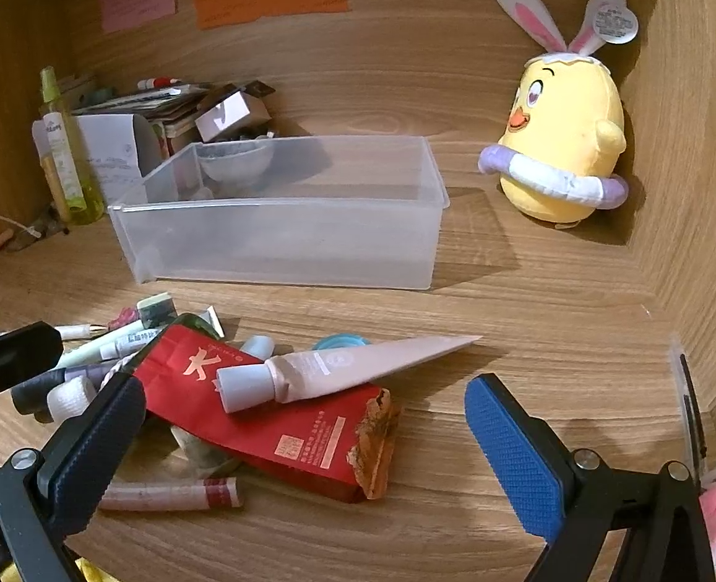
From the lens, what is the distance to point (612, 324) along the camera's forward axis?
0.247 m

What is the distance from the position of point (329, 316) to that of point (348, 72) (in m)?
0.325

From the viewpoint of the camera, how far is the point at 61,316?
0.855 feet

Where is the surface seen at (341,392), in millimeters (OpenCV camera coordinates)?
(-7, 49, 180)

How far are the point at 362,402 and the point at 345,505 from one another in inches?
2.01

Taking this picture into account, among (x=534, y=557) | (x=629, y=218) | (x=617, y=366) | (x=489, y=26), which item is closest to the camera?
(x=534, y=557)

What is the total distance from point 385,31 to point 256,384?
0.419m

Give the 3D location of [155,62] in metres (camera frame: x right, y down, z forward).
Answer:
(-0.285, -0.334, 0.427)

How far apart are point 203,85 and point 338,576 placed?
1.785ft

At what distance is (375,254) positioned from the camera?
10.61 inches

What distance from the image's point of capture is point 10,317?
0.836 ft

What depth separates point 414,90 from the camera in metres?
0.421

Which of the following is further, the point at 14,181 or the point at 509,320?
the point at 14,181

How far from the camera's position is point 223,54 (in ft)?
1.367

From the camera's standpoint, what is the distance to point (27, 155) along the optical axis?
385 millimetres

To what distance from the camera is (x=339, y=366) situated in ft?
0.614

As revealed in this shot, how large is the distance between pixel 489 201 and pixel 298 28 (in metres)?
0.312

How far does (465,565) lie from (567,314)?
0.196m

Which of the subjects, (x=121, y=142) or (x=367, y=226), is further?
(x=121, y=142)

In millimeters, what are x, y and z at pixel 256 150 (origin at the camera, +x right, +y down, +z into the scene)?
(-105, -149, 374)

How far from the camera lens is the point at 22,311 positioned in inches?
10.37

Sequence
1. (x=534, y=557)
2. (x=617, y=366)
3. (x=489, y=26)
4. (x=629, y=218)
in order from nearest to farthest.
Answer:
1. (x=534, y=557)
2. (x=617, y=366)
3. (x=629, y=218)
4. (x=489, y=26)

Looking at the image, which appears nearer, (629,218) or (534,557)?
(534,557)
